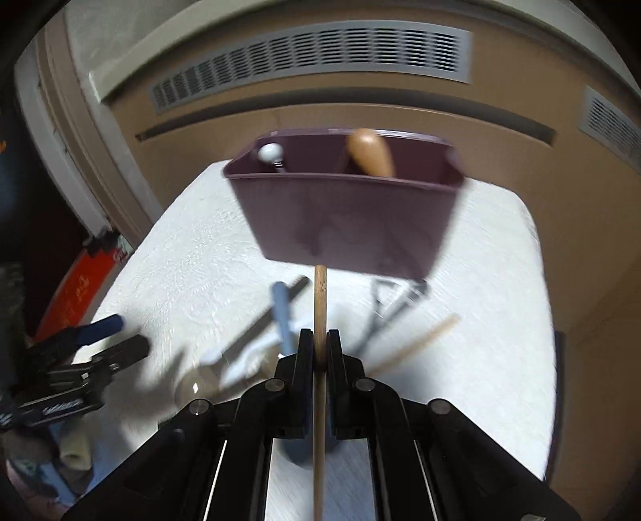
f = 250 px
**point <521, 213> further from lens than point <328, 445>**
yes

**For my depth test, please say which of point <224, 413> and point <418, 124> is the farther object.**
point <418, 124>

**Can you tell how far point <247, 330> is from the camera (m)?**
0.211

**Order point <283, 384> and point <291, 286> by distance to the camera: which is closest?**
point <283, 384>

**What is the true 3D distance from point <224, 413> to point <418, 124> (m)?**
0.377

